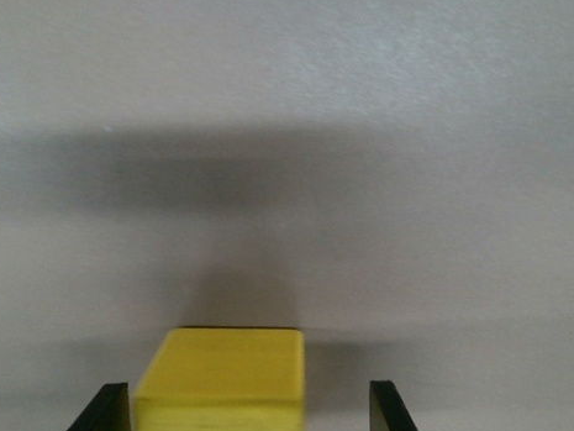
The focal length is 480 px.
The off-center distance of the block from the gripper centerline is 7 millimeters left.
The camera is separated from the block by 136 millimeters.
